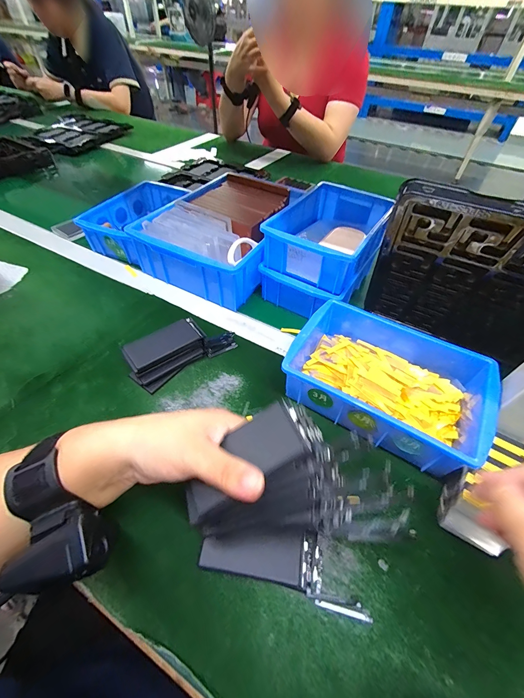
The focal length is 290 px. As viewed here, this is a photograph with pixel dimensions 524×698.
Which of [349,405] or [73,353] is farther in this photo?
[73,353]

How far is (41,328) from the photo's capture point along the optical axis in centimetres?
41.5

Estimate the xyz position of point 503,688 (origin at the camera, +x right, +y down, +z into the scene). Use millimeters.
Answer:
(166, 233, 200)

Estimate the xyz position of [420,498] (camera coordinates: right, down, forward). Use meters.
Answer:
(0.154, 0.145, 0.283)

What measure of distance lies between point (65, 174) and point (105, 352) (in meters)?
0.80

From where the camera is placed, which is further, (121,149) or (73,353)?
(121,149)

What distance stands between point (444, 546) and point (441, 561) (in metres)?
0.01

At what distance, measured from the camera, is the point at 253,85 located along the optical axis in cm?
84.2

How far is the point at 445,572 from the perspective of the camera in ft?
0.81

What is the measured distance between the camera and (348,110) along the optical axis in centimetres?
85.1

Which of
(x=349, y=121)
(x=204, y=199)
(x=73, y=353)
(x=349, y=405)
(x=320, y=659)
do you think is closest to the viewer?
(x=320, y=659)

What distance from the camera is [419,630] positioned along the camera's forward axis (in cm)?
22.2

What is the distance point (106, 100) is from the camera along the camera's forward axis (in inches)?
50.17

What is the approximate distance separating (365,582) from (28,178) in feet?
3.79

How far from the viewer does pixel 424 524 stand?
10.54 inches

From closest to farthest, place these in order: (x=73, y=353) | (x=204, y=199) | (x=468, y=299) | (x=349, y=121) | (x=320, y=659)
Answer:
(x=320, y=659) → (x=468, y=299) → (x=73, y=353) → (x=204, y=199) → (x=349, y=121)

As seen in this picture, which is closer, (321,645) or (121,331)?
(321,645)

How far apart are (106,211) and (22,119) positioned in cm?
103.0

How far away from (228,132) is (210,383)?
0.97 m

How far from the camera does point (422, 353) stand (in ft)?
1.15

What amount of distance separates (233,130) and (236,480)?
3.688 ft

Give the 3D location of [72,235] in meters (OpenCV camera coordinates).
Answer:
(-0.377, -0.226, 0.580)

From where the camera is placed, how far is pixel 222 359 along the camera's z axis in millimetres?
388
